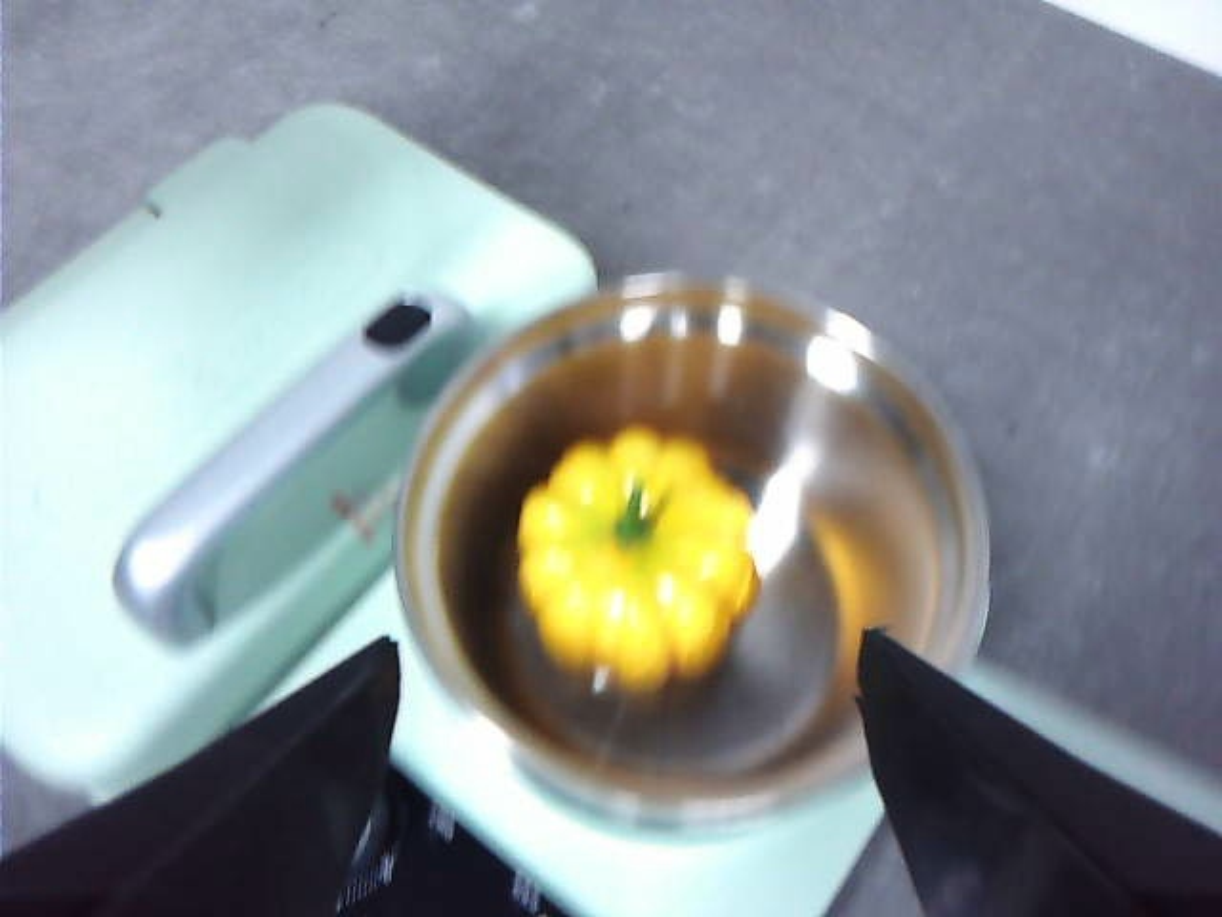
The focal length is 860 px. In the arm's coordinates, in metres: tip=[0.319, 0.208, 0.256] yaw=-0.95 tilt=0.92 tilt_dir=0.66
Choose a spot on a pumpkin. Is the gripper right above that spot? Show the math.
Pumpkin: at (634, 554)
Going straight down, the gripper lands at: (647, 783)
Gap right in the image: about -0.004 m
Gap up in the image: about 0.070 m
Image right, in the arm's axes = (cos(yaw), sin(yaw)) = (cos(-0.95), sin(-0.95)) = (0.582, -0.813)
Image up, in the arm's axes = (-sin(yaw), cos(yaw)) = (0.813, 0.582)
Move = gap right * image right + gap up * image up = -0.004 * (0.582, -0.813) + 0.070 * (0.813, 0.582) = (0.055, 0.044) m
New position = tip + move = (0.319, 0.208) + (0.055, 0.044) = (0.374, 0.252) m
Length of the move = sqrt(0.055^2 + 0.044^2) = 0.070 m
Lined up (within 0.02 m)? 0.070 >= 0.02, so no
